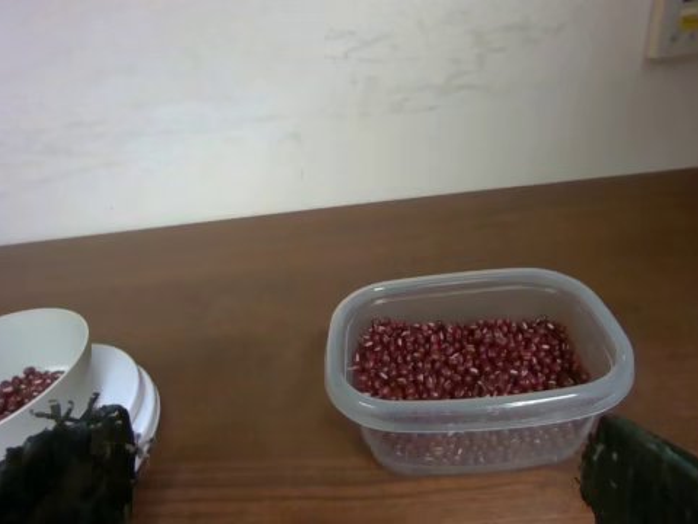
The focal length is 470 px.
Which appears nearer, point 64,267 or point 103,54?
point 103,54

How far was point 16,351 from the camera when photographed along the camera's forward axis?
32.6 centimetres

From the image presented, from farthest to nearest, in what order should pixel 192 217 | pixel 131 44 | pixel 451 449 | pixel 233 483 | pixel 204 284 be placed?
pixel 192 217, pixel 131 44, pixel 204 284, pixel 233 483, pixel 451 449

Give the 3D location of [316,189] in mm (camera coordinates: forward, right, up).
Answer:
(620, -42, 94)

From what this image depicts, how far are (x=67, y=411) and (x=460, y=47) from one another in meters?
0.507

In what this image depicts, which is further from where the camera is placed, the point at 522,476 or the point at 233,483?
the point at 233,483

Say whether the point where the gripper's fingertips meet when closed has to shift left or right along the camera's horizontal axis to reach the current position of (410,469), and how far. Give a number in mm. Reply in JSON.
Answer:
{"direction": "right", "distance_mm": 32}

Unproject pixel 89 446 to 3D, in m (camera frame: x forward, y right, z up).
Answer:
(0.082, -0.044, -0.031)

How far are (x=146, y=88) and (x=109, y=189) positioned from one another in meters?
0.148

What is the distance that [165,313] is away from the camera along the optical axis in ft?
1.514

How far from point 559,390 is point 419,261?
272mm

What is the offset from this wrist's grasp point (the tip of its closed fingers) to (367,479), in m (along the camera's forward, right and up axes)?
(0.182, 0.007, -0.093)

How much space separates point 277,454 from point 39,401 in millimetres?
135

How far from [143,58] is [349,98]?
24.1cm

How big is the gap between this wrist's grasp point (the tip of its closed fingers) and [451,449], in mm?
171

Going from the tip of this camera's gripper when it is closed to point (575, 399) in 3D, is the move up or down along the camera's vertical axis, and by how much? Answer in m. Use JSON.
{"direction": "down", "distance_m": 0.030}

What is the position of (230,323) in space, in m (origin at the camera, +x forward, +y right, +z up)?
(0.432, -0.107, -0.056)

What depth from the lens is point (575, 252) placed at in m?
0.455

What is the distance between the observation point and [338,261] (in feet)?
1.653

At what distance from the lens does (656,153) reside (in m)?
0.583

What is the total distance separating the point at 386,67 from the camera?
54.4 cm

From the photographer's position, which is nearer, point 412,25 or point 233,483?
point 233,483

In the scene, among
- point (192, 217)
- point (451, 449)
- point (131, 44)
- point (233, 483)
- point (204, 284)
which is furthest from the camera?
point (192, 217)

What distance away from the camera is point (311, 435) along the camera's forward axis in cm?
31.0

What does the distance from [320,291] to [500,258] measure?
18.2 cm

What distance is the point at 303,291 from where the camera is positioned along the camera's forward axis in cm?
46.2

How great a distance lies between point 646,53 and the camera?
1.716 feet
